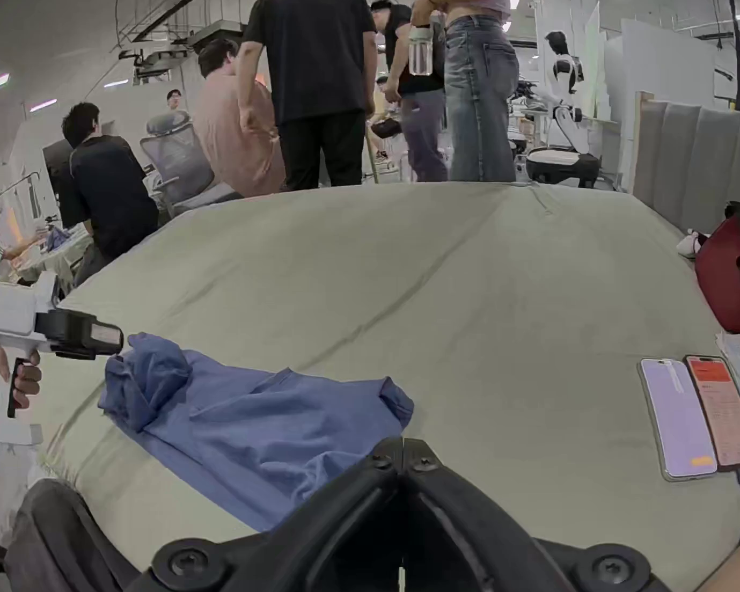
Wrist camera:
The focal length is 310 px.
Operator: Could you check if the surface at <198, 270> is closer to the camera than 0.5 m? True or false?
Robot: False.
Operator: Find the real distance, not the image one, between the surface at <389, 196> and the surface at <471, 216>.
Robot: As the crow flies, the surface at <389, 196> to the surface at <471, 216> is 0.304 m.
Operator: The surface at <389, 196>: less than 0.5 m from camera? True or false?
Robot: False.
